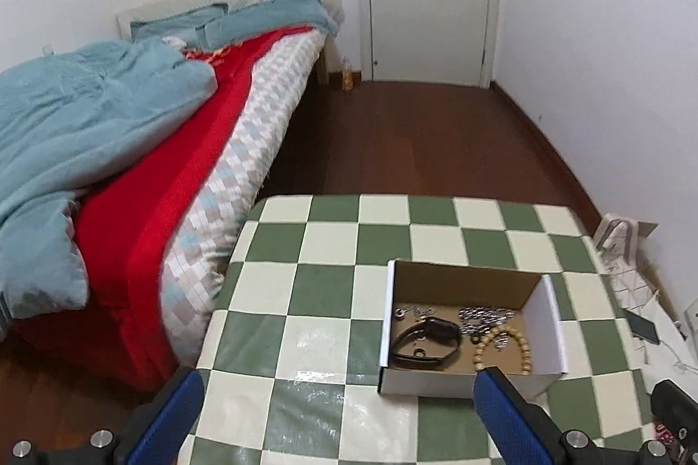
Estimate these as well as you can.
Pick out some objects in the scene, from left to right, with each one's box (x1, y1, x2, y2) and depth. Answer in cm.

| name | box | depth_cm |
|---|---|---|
| blue pillow | [130, 3, 228, 49] | 152.3 |
| plastic bottle | [342, 59, 354, 91] | 191.9 |
| white cardboard box | [378, 260, 568, 399] | 35.8 |
| silver metal chain | [458, 306, 515, 351] | 36.2 |
| wooden bead bracelet | [473, 325, 531, 374] | 33.6 |

